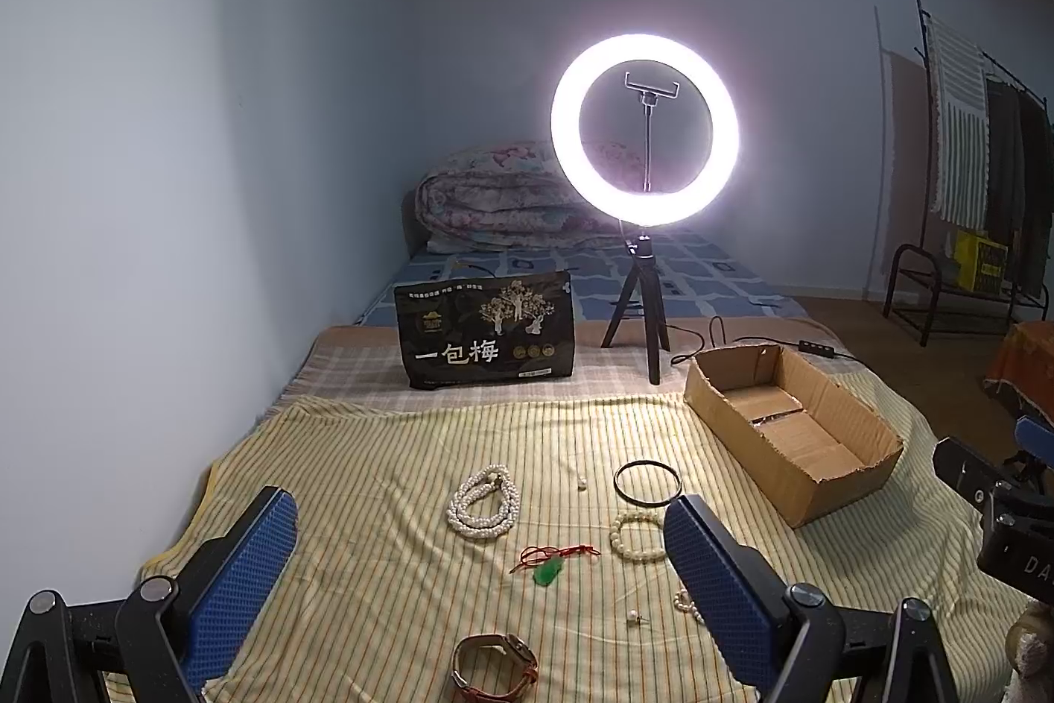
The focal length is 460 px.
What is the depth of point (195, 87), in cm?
40.3
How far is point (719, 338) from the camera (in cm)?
71.2
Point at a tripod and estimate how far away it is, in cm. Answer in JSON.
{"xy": [644, 265], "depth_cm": 60.0}
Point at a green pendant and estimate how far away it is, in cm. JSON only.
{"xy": [553, 563], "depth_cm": 35.9}
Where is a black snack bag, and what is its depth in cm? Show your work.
Position in the image: (486, 335)
Endpoints: (399, 338), (574, 323)
Apparent size = sqrt((574 - 399)**2 + (338 - 323)**2) = 176 px
Physical size ~ 23.6 cm
Depth = focal length * physical size / apparent size = 460 * 23.6 / 176 = 61.7 cm
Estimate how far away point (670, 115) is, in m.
1.500
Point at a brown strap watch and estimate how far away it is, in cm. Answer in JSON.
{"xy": [494, 671], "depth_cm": 27.7}
